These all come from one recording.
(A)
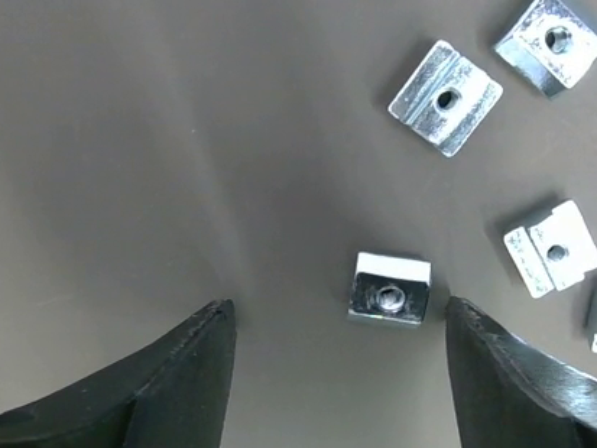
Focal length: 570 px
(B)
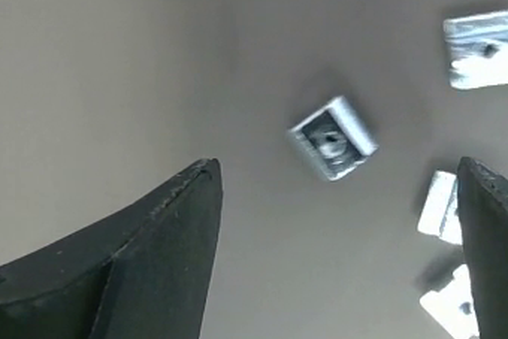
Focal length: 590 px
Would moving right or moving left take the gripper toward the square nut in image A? right
